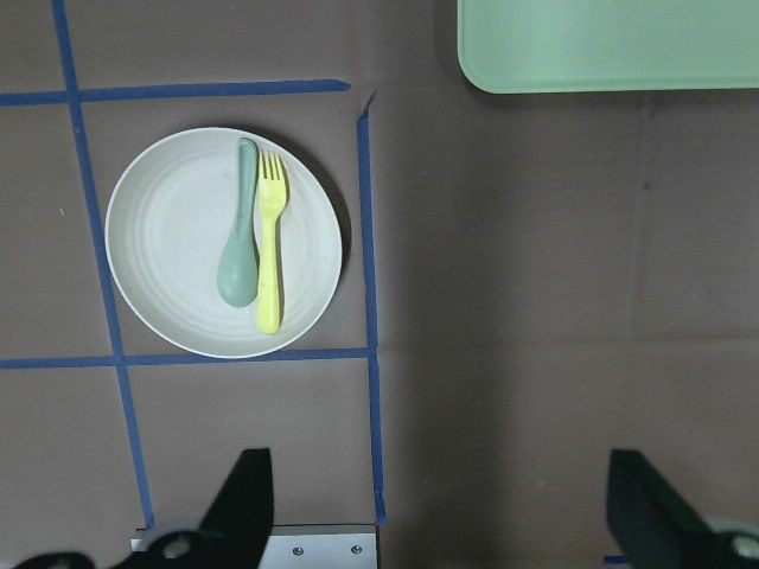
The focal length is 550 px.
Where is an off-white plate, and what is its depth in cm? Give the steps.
Pixel: (172, 204)
Opposite edges: (106, 243), (340, 243)
Span in pixels = 340 - 106 = 234 px
Actual span: about 20.4 cm
Distance from the camera = focal length * actual span / span in pixels = 550 * 20.4 / 234 = 47.9 cm
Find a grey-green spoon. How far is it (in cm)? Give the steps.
Pixel: (235, 277)
Opposite edges: (237, 142), (237, 306)
Span in pixels = 306 - 142 = 164 px
Actual span: about 14.5 cm
Distance from the camera = focal length * actual span / span in pixels = 550 * 14.5 / 164 = 48.6 cm
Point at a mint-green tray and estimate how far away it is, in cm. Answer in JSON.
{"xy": [520, 46], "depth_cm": 45.0}
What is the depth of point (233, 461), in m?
0.560
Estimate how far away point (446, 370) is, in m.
0.532
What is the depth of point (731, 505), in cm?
57.6
